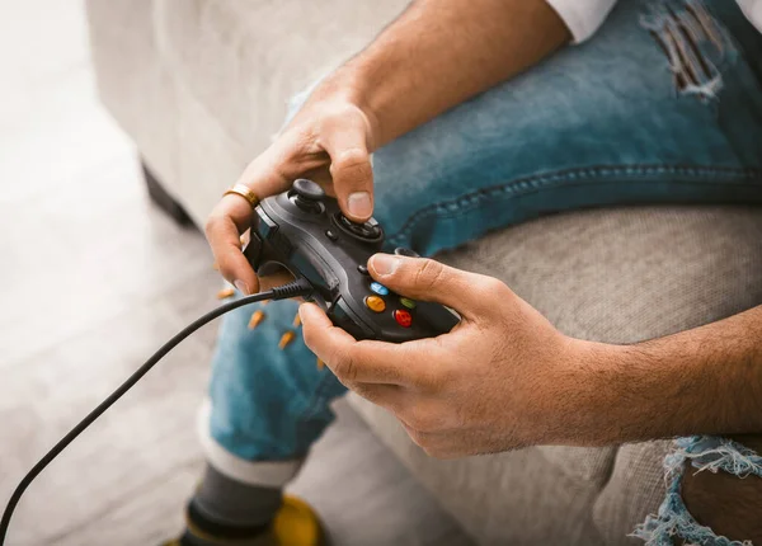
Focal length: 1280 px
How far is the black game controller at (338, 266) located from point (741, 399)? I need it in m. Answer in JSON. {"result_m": 0.253}
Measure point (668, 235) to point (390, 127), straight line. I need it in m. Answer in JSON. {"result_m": 0.215}
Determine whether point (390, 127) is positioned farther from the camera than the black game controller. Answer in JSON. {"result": true}
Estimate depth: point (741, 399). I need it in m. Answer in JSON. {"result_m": 0.764}
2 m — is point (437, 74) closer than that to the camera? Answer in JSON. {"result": true}
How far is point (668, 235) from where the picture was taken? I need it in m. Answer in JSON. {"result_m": 0.922}
